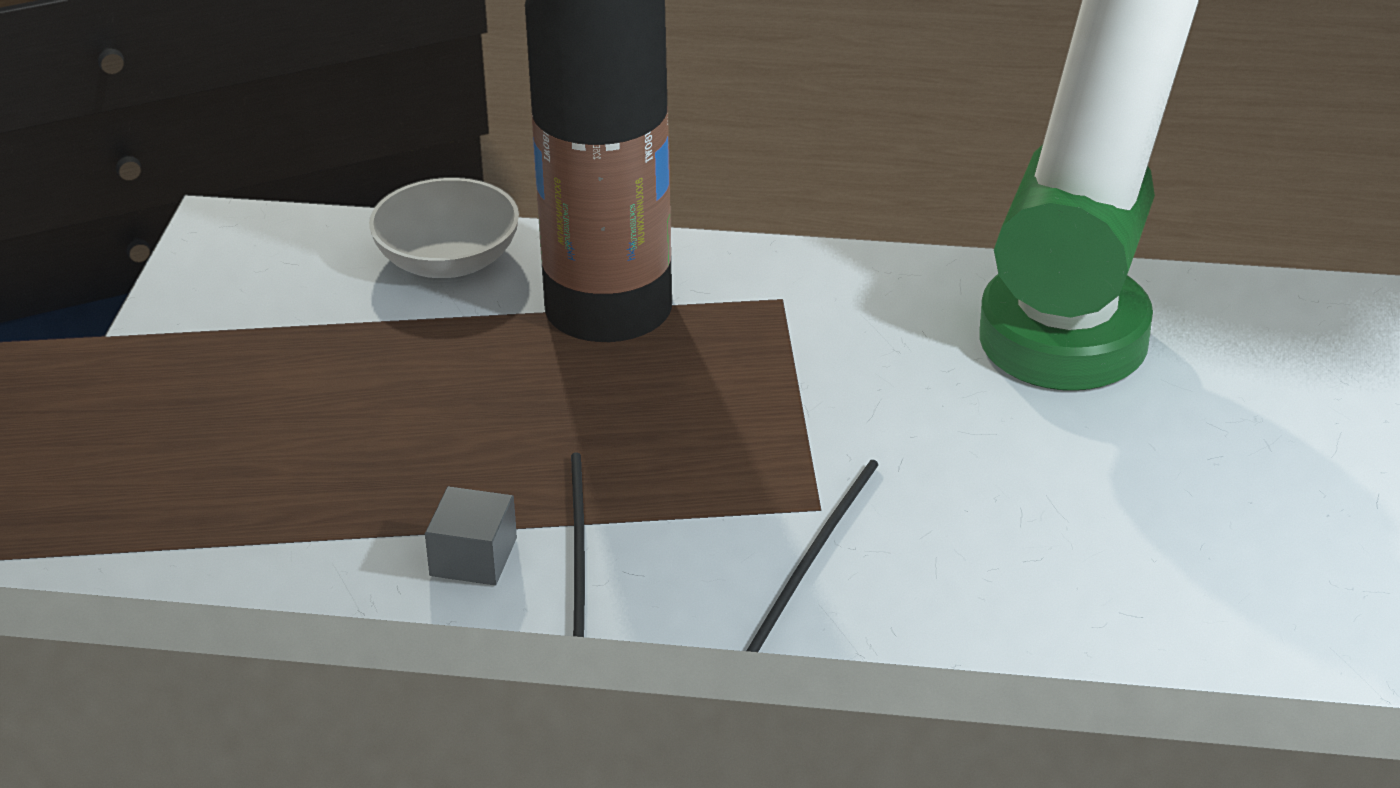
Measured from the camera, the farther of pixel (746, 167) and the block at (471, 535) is pixel (746, 167).
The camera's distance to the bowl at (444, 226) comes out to 1.69 m.
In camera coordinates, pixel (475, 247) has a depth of 1.67 m.
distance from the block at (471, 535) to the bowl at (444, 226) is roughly 0.37 m
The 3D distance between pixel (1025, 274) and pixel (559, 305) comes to 0.31 m.
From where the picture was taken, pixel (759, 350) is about 1.58 m away.
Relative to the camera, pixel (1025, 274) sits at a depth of 1.50 m.
